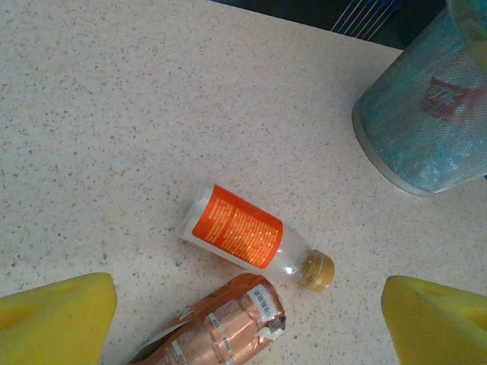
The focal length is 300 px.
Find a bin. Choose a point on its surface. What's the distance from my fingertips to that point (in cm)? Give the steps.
Where the fingertips would meet: at (247, 290), depth ≈ 9.3 cm
Bin: at (426, 128), depth ≈ 38.4 cm
Forward = object depth - fingertip depth = 38.4 - 9.3 = 29.1 cm
Right of the fingertips ≈ 23.8 cm
Down from the fingertips ≈ -10.4 cm
Total distance = √(forward² + right² + down²) = √(29.1² + 23.8² + (-10.4)²) = 39.0 cm
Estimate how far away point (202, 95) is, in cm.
38.7
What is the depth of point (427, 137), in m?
0.388
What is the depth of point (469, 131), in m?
0.352
